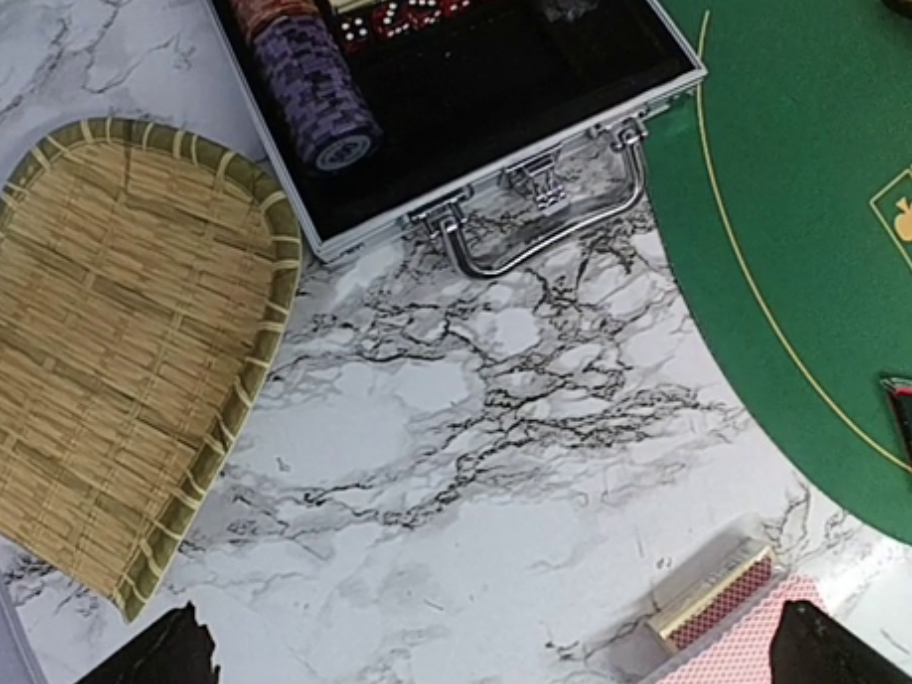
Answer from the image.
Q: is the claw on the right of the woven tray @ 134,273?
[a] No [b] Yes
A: [b]
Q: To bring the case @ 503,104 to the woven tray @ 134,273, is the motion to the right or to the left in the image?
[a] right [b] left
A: [b]
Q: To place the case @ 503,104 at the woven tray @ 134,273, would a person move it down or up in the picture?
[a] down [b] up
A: [a]
